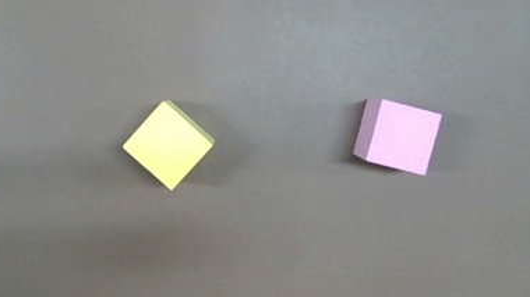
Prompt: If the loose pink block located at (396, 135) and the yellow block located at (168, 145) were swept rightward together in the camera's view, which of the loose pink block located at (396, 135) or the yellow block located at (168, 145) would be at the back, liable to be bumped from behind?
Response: the yellow block

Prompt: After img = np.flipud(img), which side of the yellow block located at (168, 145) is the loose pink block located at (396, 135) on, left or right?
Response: right

